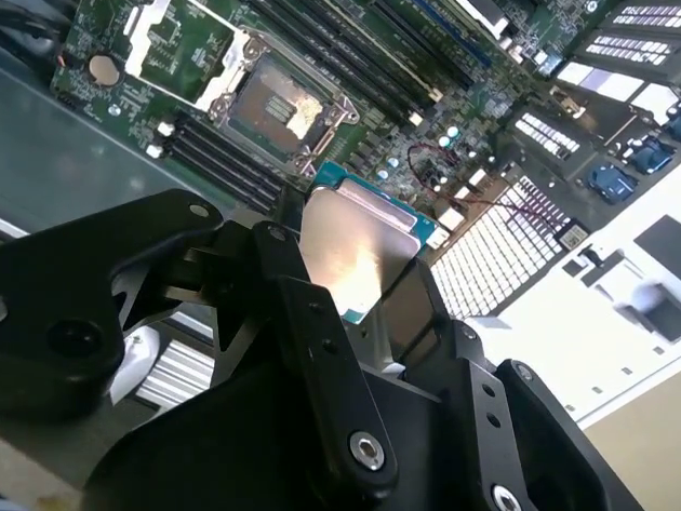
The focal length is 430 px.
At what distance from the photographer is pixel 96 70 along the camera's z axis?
29.8 cm

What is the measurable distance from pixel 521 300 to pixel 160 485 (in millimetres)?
205

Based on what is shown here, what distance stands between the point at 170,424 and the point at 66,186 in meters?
0.25

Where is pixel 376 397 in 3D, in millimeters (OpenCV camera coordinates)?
(7, 27, 81)

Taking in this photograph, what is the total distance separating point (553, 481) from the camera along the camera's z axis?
8.9cm

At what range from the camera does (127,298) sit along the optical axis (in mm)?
84

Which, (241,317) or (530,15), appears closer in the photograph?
(241,317)

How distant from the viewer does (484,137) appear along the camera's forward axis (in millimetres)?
326

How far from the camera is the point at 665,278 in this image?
16.25 inches

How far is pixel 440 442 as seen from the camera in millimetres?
79

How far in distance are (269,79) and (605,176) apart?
0.725 feet

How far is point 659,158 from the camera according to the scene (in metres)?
0.21

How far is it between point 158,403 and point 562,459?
1.697 feet

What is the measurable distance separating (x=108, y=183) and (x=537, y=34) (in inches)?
12.11

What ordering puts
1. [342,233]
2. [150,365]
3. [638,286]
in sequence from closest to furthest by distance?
[342,233]
[638,286]
[150,365]

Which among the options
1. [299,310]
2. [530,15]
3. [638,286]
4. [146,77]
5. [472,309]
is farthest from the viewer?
[638,286]

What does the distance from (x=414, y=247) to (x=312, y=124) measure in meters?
0.20

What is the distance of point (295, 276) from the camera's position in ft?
0.32

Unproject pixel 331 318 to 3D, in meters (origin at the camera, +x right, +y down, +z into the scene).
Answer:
(-0.002, 0.013, 0.086)

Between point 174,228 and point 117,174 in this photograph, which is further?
point 117,174

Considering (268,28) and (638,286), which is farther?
(638,286)

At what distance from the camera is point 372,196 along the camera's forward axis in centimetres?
13.7

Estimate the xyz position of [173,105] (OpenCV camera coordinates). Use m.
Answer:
(-0.124, -0.111, 0.314)
